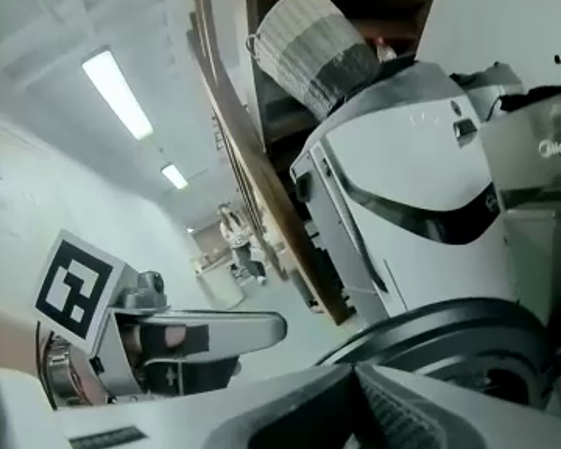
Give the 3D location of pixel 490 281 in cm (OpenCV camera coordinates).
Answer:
(59.5, 15.9, 48.7)

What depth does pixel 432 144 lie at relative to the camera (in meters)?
0.504

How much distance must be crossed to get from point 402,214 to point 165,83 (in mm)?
2540

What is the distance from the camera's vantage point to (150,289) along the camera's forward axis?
21.1 cm

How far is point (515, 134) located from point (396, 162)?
0.371 metres

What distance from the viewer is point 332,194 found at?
79.9 centimetres

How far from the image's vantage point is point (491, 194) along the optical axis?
52.7 cm

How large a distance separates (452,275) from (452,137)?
385 millimetres

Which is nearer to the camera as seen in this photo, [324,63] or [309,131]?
[324,63]

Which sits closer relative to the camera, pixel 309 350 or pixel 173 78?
pixel 309 350

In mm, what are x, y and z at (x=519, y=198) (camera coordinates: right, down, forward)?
(307, -45, 206)

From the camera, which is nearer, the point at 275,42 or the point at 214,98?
the point at 275,42

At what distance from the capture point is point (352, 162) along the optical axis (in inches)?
25.95

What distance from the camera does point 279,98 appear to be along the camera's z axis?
4.562ft

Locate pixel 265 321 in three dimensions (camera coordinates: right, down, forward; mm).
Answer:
(-13, 72, 171)

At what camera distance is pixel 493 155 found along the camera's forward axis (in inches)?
8.88

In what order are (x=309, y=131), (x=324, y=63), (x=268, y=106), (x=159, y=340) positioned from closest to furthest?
(x=159, y=340) < (x=324, y=63) < (x=268, y=106) < (x=309, y=131)

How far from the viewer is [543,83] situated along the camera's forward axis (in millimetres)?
695

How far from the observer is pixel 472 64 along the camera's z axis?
1.044 meters

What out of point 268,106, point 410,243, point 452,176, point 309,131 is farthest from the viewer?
point 309,131

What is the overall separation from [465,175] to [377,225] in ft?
0.957

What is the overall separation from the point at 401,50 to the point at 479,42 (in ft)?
2.049

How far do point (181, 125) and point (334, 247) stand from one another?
9.778 ft
